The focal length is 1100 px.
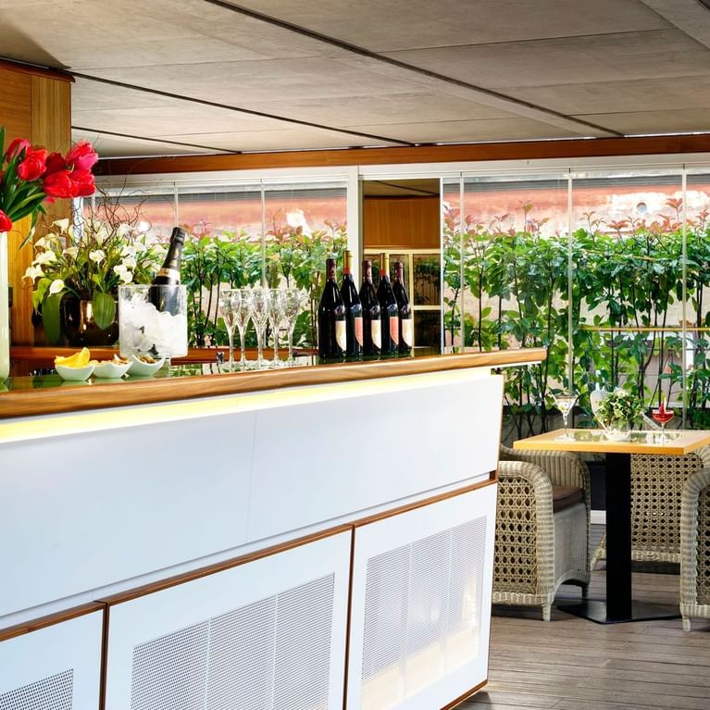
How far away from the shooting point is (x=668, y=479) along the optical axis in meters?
6.39

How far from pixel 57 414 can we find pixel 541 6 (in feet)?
9.27

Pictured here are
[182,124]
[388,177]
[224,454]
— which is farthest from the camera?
[388,177]

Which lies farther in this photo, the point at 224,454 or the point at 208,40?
the point at 208,40

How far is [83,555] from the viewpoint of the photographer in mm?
2283

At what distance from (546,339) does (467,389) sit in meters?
5.11

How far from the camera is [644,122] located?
24.8ft

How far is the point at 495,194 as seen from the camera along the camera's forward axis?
29.2 ft

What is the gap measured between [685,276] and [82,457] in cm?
710

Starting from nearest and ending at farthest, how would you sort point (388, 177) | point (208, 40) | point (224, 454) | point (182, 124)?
point (224, 454) → point (208, 40) → point (182, 124) → point (388, 177)

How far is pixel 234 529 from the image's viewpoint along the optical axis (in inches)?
109

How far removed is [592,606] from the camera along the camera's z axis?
561 centimetres

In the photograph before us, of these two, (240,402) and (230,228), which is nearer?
(240,402)

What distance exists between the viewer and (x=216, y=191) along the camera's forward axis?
31.2 ft

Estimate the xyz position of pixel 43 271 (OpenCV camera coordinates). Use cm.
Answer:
(-151, -40, 532)

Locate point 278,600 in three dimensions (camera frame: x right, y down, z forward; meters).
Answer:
(-0.21, 0.66, 2.96)

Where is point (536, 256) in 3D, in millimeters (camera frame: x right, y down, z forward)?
(1478, -800, 8938)

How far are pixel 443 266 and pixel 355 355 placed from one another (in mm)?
5381

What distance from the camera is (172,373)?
2.76m

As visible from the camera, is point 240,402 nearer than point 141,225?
Yes

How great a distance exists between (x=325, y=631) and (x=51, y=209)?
336 centimetres

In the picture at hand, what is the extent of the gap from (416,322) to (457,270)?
1.27 meters

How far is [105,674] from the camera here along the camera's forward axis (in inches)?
93.4
